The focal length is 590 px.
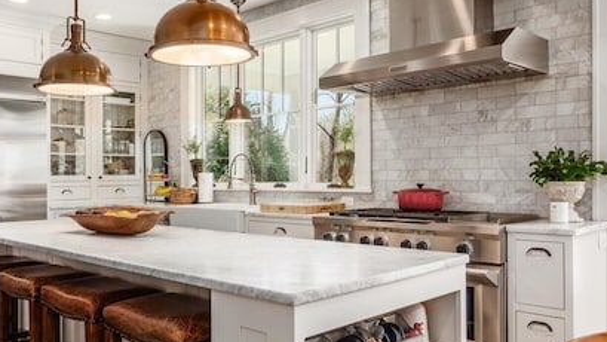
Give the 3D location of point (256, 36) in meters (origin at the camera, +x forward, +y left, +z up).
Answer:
(5.37, 0.44, 1.22)

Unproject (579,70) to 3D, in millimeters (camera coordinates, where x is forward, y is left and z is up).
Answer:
(3526, -1558, 567)

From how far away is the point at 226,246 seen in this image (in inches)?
98.7

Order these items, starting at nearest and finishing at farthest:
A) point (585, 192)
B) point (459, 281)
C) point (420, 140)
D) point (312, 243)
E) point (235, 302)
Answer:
point (235, 302) → point (459, 281) → point (312, 243) → point (585, 192) → point (420, 140)

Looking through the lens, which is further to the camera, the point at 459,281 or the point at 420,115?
the point at 420,115

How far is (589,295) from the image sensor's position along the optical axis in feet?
10.4

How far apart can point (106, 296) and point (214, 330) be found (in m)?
0.64

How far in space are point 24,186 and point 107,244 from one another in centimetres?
312

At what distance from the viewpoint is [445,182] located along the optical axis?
405 centimetres

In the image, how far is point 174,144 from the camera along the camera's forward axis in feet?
20.4

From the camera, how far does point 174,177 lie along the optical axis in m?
6.27

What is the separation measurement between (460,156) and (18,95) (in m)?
3.79

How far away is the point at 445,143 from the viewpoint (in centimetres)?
406

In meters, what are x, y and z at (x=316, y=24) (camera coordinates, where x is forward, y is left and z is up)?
(4.89, -0.10, 1.20)

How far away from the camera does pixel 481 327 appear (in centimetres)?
321

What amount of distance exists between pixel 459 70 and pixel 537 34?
59cm

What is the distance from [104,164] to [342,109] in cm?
285

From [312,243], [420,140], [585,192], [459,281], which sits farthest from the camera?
[420,140]

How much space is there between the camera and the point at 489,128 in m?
3.86

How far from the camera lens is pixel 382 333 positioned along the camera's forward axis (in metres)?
2.07

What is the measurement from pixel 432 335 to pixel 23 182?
419cm

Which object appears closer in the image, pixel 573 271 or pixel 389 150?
pixel 573 271
